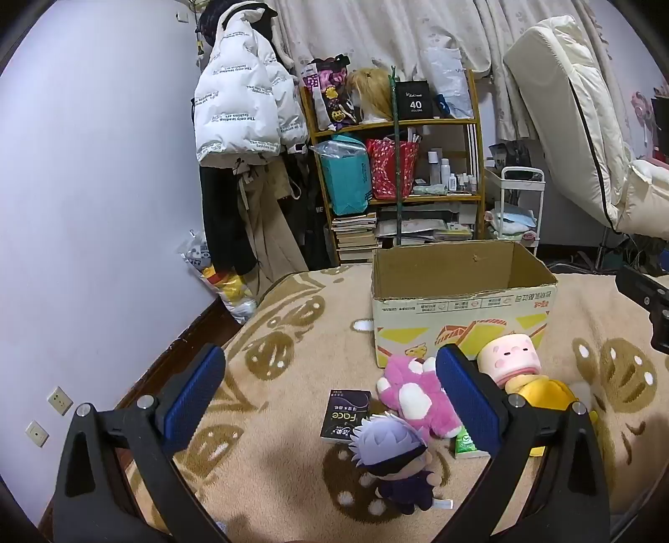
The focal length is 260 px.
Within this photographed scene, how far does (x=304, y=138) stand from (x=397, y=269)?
75.2cm

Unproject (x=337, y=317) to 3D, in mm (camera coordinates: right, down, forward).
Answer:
(11, 77, 443)

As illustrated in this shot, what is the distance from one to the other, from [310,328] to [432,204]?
87.7cm

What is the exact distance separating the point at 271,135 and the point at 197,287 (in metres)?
0.800

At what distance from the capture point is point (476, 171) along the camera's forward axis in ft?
2.998

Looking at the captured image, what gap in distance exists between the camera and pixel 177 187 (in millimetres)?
986

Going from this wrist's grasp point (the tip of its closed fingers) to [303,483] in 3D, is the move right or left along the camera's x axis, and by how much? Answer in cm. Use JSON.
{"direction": "left", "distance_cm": 2.9}

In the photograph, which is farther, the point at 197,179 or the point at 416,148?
the point at 197,179

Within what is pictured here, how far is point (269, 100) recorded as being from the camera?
0.710 metres

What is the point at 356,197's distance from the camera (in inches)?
40.18

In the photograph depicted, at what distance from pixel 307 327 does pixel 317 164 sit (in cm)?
78.1

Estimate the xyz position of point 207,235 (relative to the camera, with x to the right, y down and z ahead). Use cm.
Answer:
(-51.7, -15.6, 98.5)

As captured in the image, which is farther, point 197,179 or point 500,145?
point 197,179

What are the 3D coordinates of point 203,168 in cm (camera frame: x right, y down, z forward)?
(-51.3, -41.8, 88.8)

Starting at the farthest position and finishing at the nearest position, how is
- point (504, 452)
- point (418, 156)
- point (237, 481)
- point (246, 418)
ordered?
point (418, 156) → point (246, 418) → point (237, 481) → point (504, 452)

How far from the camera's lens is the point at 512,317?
0.252 metres

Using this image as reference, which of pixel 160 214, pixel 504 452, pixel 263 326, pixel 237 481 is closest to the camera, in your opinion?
pixel 504 452

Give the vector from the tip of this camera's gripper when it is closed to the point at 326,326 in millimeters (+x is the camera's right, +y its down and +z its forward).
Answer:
(-8, 55, 296)

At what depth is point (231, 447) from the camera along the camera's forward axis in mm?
257

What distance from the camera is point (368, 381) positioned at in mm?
310

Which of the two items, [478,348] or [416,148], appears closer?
[478,348]

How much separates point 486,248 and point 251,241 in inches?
36.74

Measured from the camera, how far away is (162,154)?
35.13 inches

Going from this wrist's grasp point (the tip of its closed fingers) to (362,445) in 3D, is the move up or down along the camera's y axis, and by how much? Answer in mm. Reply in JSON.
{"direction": "down", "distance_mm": 127}

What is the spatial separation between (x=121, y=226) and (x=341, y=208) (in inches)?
36.63

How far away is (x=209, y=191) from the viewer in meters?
0.910

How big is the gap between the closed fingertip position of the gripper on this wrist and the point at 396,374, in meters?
0.173
